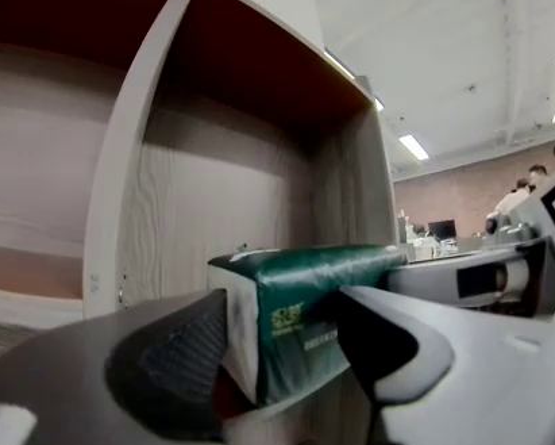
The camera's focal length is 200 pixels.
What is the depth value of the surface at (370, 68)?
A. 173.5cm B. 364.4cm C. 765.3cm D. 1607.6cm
A
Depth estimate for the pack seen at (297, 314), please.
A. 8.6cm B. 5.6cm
A
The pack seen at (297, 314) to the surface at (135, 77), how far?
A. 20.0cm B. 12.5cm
B
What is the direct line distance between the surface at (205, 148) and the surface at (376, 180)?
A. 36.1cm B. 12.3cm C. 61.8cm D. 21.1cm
D
